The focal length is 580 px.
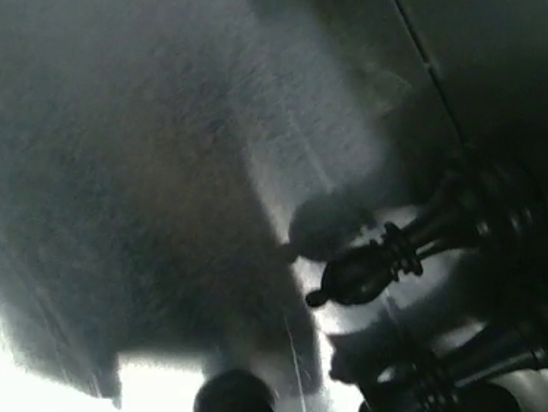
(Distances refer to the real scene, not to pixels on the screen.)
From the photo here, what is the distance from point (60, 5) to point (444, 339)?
0.090 meters

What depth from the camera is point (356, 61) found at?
3.92 inches

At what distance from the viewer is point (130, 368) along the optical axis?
0.104m

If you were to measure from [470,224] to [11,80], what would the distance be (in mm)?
77

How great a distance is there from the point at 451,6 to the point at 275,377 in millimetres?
69

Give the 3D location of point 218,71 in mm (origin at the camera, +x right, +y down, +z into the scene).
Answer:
(-10, -22, 98)

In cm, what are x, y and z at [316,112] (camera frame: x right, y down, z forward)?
(0.7, -1.6, 10.1)

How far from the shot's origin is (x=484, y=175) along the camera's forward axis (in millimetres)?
87

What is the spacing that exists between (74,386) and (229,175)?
0.049 metres

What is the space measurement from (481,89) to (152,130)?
0.052m

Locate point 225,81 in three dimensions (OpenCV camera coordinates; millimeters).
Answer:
(-8, -21, 98)

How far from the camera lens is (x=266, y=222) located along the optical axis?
10.3cm

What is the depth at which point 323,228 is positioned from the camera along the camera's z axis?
0.105 metres

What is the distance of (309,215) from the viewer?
0.341ft

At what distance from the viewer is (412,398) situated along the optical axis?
9.9 cm

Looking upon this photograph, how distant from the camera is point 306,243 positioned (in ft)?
0.344

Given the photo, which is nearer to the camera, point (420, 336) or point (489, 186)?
point (489, 186)

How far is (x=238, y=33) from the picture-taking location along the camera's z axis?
9.7 centimetres

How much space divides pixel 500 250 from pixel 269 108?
43 mm
